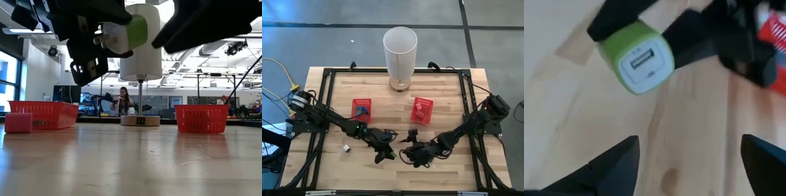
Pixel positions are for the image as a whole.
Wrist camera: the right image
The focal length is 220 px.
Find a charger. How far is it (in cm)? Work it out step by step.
Pixel: (637, 56)
Opposite edges: (620, 29), (659, 84)
Size in pixels = √((659 − 620)² + (84 − 29)²) = 67 px
Physical size ≈ 3.2 cm
Distance = focal length × physical size ÷ size in pixels = 220 × 3.2 ÷ 67 = 10.5 cm
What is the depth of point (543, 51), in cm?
21.5
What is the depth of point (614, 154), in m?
0.081
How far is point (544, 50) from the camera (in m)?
0.216
